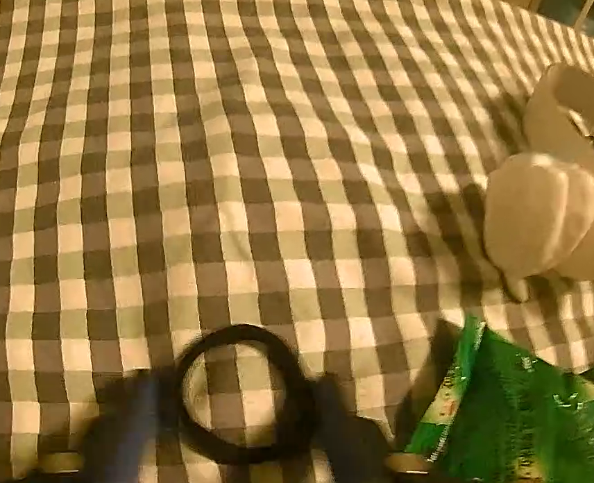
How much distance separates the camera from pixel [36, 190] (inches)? 4.5 in
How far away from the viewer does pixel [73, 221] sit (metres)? 0.110 m
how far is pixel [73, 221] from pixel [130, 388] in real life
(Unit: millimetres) 52 mm
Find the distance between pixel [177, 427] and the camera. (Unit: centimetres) 9.0 cm
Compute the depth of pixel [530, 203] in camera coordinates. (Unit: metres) 0.112 m
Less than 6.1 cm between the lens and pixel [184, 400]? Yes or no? No
